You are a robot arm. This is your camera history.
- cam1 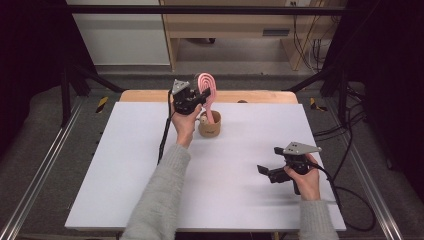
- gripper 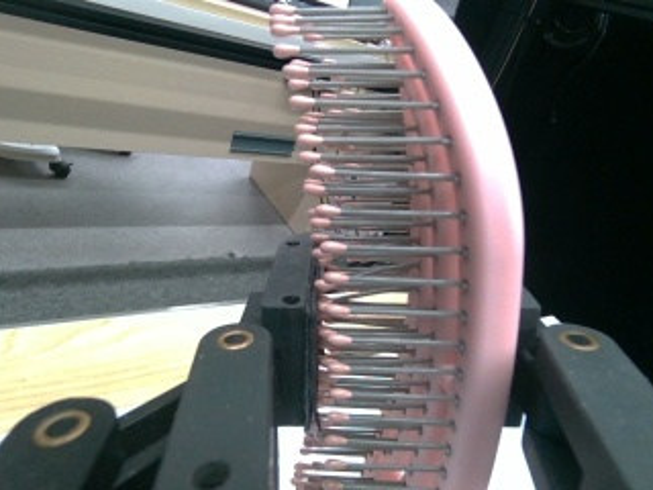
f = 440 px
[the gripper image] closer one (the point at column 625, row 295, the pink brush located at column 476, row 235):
The pink brush located at column 476, row 235.
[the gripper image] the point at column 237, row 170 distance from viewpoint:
208.9 cm.
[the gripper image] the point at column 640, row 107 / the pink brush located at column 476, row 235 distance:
125.0 cm.
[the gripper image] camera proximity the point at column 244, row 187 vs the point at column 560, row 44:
The point at column 560, row 44.
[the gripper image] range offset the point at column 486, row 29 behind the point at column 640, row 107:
18.0 cm.
